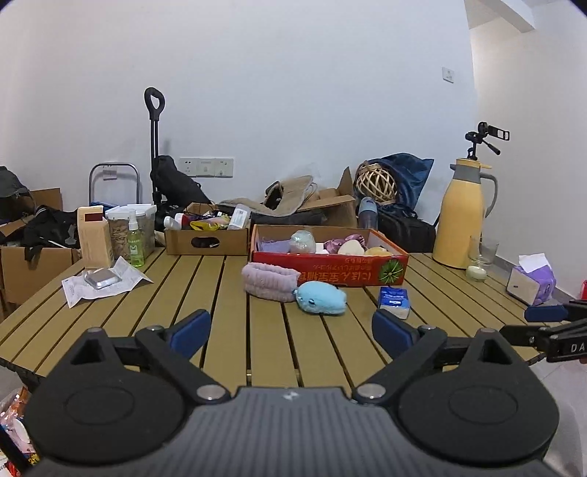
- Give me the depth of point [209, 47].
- Roughly 100.1 centimetres.
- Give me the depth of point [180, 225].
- Roughly 66.9 centimetres.
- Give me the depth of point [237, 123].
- Roughly 114.1 centimetres.
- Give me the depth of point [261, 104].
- Roughly 113.0 centimetres.
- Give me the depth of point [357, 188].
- Roughly 121.4 centimetres.
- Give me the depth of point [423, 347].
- Roughly 7.8 centimetres.
